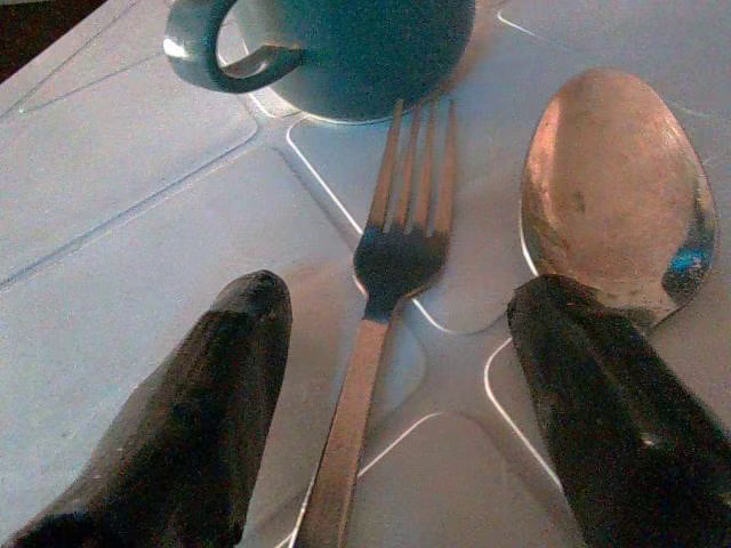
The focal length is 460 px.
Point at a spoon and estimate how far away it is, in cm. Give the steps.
Position in the image: (617, 193)
Edges: (530, 145), (715, 241)
Apparent span = √((715 − 530)² + (241 − 145)²) = 208 px
Actual span ≈ 4.5 cm
Distance from the camera = focal length × actual span / apparent span = 460 × 4.5 / 208 = 10.0 cm
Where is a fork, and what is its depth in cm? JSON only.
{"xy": [383, 330], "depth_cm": 10.2}
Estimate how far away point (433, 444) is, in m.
0.088
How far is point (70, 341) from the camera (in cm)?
11.0
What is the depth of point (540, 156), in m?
0.111
